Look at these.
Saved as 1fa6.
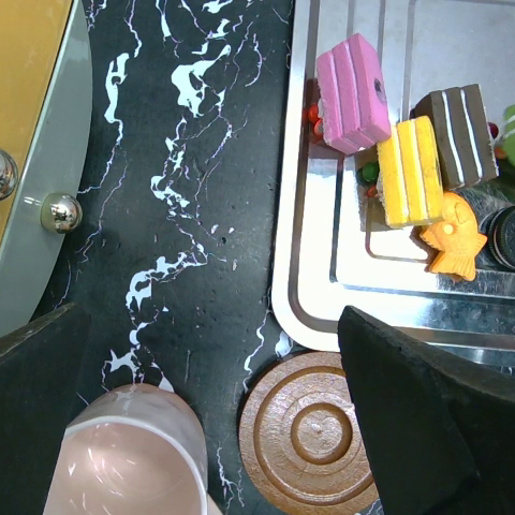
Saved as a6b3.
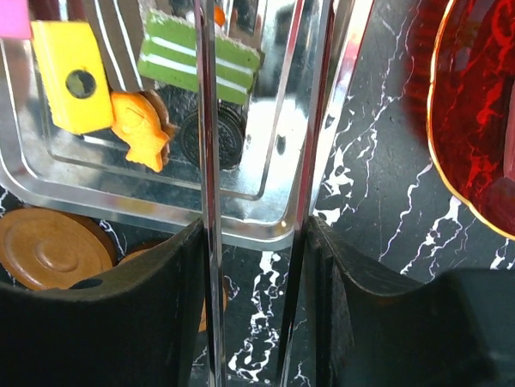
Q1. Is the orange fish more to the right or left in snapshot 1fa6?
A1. Right.

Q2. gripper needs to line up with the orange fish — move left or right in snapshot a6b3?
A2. Left.

